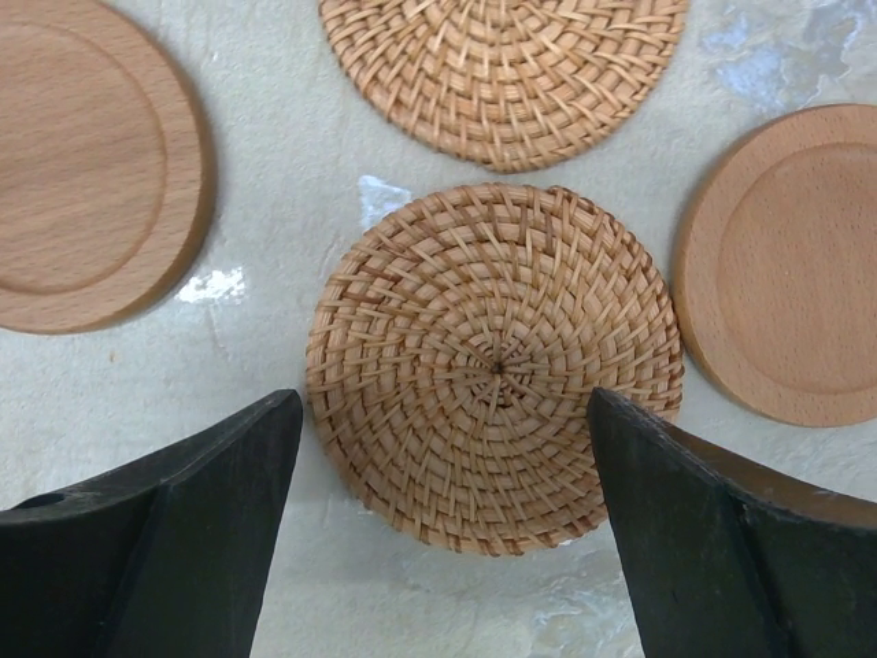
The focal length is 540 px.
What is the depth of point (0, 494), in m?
0.157
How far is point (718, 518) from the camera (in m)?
0.079
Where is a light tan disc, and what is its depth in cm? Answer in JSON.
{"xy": [774, 295], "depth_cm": 15.6}
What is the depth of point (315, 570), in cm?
16.3
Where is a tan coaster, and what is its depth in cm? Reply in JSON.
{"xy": [473, 321], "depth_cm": 15.0}
